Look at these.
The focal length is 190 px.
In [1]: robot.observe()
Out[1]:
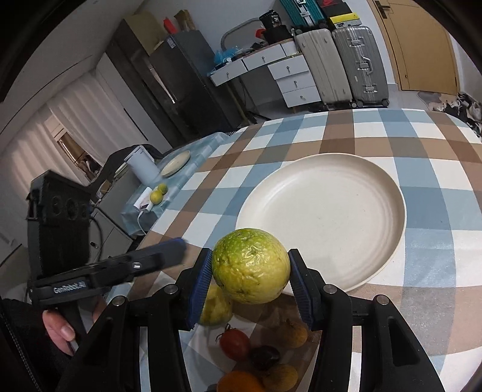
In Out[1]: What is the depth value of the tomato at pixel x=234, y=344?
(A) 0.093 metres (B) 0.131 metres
(B) 0.131 metres
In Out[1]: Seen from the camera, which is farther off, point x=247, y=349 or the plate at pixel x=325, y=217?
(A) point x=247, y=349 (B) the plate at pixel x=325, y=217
(B) the plate at pixel x=325, y=217
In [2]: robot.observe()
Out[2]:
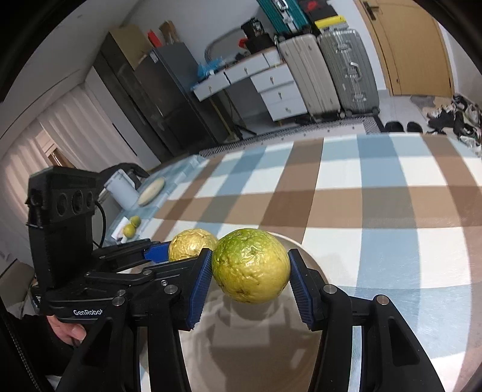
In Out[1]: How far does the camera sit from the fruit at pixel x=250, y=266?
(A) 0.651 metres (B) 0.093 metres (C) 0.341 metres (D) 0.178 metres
(B) 0.093 metres
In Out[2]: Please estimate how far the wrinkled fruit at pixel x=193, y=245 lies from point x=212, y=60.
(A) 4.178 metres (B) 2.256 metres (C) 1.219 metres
(B) 2.256 metres
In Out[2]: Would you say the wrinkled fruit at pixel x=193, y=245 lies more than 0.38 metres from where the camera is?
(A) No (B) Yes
(A) No
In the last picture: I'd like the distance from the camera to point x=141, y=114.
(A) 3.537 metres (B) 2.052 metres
(B) 2.052 metres
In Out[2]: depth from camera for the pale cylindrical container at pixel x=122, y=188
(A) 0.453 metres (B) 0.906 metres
(B) 0.906 metres
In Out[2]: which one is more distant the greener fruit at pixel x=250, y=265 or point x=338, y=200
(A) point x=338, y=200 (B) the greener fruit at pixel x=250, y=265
(A) point x=338, y=200
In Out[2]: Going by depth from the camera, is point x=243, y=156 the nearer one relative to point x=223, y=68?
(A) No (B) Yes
(B) Yes
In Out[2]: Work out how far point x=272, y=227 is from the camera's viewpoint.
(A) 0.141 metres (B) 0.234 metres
(B) 0.234 metres
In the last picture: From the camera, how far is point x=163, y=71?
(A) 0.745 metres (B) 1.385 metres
(B) 1.385 metres
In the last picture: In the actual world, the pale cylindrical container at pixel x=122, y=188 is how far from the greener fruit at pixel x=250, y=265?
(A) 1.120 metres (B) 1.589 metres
(A) 1.120 metres
